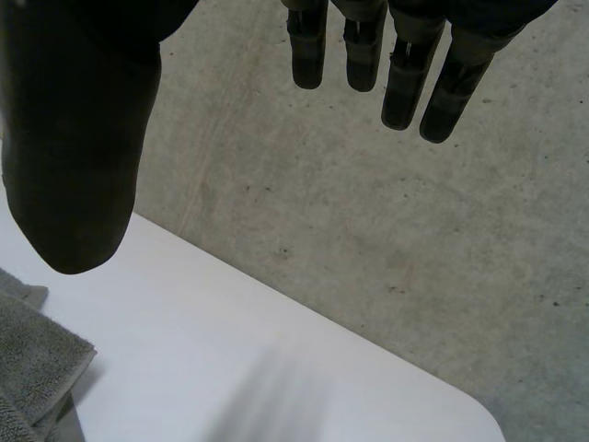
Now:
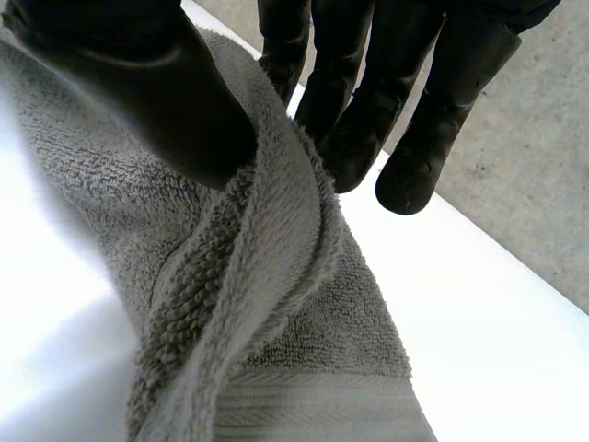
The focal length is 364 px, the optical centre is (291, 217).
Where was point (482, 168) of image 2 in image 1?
[285, 251]
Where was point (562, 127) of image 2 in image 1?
[330, 208]
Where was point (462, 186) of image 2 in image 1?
[274, 268]
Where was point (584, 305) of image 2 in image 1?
[389, 346]
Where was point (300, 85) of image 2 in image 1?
hidden
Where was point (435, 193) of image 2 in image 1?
[253, 280]
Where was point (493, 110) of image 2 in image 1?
[278, 201]
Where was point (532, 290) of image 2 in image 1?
[344, 349]
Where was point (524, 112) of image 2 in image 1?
[301, 200]
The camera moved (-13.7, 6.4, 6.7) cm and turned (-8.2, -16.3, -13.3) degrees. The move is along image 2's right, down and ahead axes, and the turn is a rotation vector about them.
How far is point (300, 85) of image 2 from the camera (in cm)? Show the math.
In image 1: hidden, so can't triangulate
Depth by eye ≈ 73.6 cm
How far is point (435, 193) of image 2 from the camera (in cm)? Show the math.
In image 1: (253, 280)
Lens distortion: small
Corrected for the turn = (253, 280) rotated by (8.2, 16.3, 13.3) degrees = (349, 229)
Shift in x = 349 - 435 = -86 px
Pixels from centre = 349 - 291 = 58 px
Depth = (focal length * move right - pixels from centre * move ahead) / shift = (364 * (-13.7) - 58 * 6.7) / (-86) = (-4986.8 - 388.6) / (-86) = -5375.4 / (-86) = 62.5 cm
